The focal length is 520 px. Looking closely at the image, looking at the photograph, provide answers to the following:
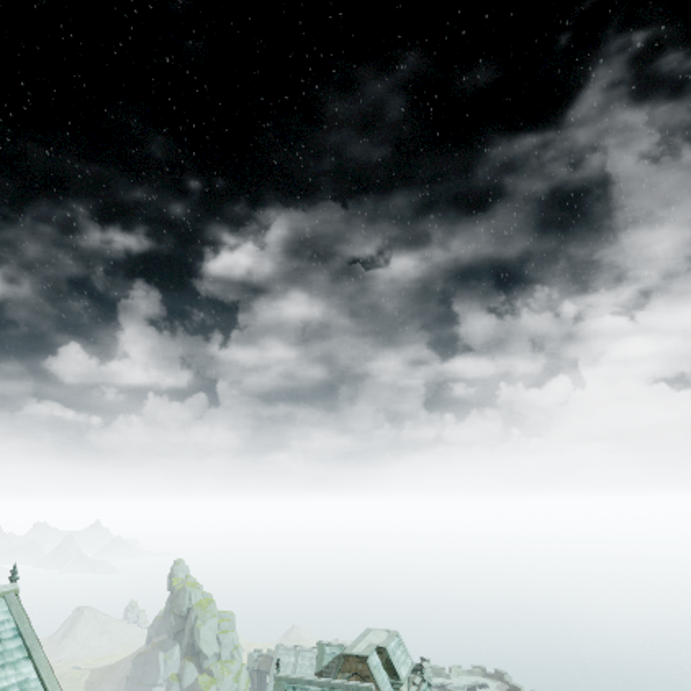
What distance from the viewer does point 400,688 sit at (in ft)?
156

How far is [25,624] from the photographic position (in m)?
25.8

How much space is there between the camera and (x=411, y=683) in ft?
210

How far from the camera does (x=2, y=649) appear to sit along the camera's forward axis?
78.2 feet

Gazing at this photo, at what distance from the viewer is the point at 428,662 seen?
6727 centimetres

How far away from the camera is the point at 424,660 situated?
67.3 metres

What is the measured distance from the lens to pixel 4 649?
23.9 meters
